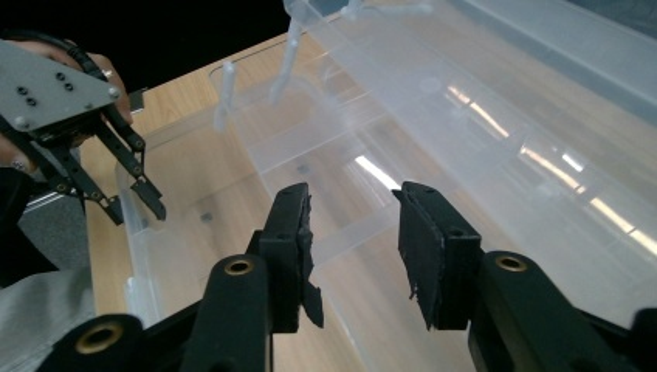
**Depth to point column 309, row 155, please. Answer in a sentence.**
It's about 15.5 inches away.

**Estimate the depth separation of point column 383, row 180 relative to point column 25, row 154. Tell me briefly.**
4.8 inches behind.

**What's the z-distance of point column 67, row 306 from the camera? Answer in a sentence.**
Its depth is about 14.4 inches.

**How far is point column 126, row 276 from where the picture was taken? Tell me briefly.**
13.5 inches from the camera.

